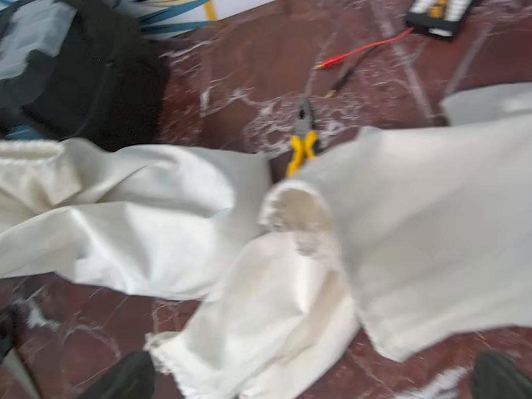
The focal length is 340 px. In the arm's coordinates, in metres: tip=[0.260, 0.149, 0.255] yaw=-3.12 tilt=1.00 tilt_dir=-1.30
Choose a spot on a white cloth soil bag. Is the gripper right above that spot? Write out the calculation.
White cloth soil bag: at (492, 220)
Where the gripper would land: (412, 371)
Offset right in the picture ~ 0.070 m
Offset up in the picture ~ 0.075 m
Picture right, in the arm's axes = (cos(yaw), sin(yaw)) = (cos(-3.12), sin(-3.12)) = (-1.000, -0.022)
Picture up, in the arm's axes = (-sin(yaw), cos(yaw)) = (0.022, -1.000)
Move = offset right * picture right + offset up * picture up = 0.070 * (-1.000, -0.022) + 0.075 * (0.022, -1.000) = (-0.068, -0.077) m
Target = tip + move = (0.260, 0.149) + (-0.068, -0.077) = (0.192, 0.072) m
Length of the move = sqrt((-0.068)**2 + (-0.077)**2) = 0.103 m
Lined up (within 0.02 m)? 0.103 >= 0.02, so no
